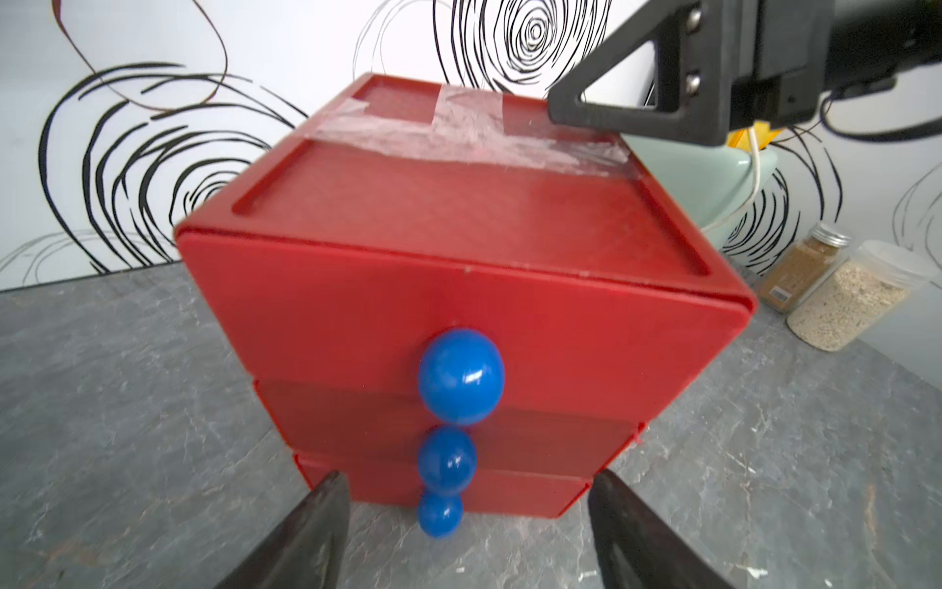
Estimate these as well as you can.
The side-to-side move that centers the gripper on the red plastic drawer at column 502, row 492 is 0.9 in right.
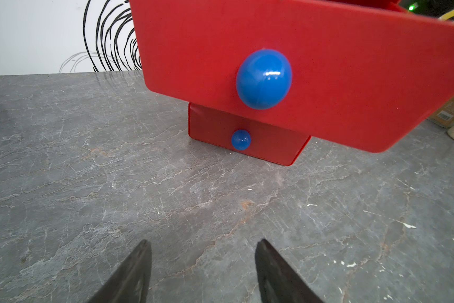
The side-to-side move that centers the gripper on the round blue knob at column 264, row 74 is 1.3 in right.
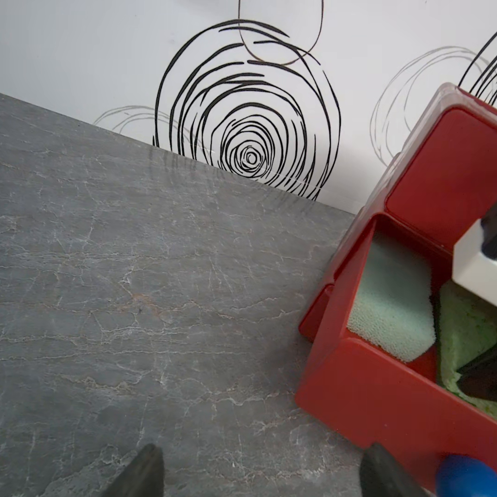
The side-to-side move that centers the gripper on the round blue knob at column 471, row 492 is 3.6 in right.
